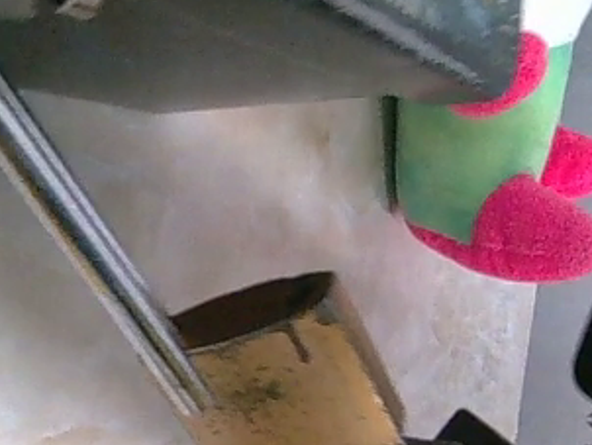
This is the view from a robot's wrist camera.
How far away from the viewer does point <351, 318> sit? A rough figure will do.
Depth: 11 centimeters.
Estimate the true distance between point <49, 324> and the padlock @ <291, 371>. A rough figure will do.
approx 9 centimeters
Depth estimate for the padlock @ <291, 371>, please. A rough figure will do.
I'd estimate 10 centimeters.
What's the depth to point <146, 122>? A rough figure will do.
Roughly 20 centimeters.
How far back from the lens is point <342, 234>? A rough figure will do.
That's 31 centimeters.
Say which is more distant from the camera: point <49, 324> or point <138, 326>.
Point <49, 324>.
